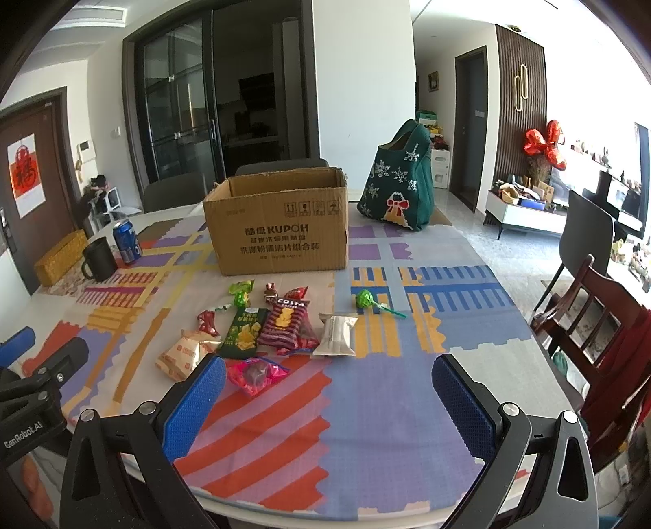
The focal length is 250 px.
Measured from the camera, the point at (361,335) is 317mm away.
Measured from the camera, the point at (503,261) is 1729mm away.
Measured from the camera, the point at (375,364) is 280mm away.
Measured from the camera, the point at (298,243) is 400mm away.
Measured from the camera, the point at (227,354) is 291mm away.
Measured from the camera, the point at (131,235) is 486mm away.
